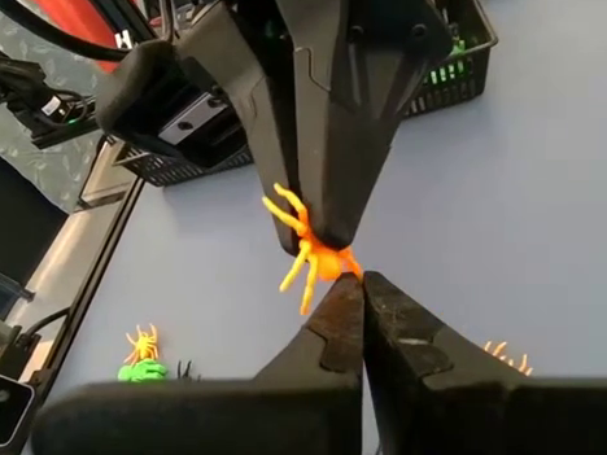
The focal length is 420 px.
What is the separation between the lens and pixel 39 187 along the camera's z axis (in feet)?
6.825

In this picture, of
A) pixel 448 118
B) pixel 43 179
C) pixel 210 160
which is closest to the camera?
pixel 210 160

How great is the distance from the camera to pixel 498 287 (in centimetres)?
24.2

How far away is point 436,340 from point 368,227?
0.245 m

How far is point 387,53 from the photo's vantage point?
0.115 meters

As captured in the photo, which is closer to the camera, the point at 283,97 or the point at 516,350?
the point at 283,97

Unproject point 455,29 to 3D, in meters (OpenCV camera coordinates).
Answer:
(0.152, -0.198, 0.414)

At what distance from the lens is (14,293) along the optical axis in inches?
74.76

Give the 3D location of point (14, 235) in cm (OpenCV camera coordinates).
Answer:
(-132.2, 3.6, 196.7)

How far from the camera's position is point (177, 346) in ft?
1.036

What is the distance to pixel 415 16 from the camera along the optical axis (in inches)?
4.71

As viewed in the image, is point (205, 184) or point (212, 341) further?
point (205, 184)

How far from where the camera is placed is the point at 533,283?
234 mm

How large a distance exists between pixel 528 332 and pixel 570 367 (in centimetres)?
2.5

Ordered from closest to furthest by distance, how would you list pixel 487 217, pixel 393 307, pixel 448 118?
1. pixel 393 307
2. pixel 487 217
3. pixel 448 118

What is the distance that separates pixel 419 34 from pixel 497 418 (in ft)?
0.372

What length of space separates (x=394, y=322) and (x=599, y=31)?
390mm

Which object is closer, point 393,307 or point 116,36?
point 393,307

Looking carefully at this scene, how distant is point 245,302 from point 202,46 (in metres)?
0.209

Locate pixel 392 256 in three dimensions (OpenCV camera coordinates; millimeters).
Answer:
(61, 19, 286)

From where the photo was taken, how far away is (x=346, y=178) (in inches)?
4.09

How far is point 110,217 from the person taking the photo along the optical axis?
202.0cm

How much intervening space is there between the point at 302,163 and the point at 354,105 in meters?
0.020
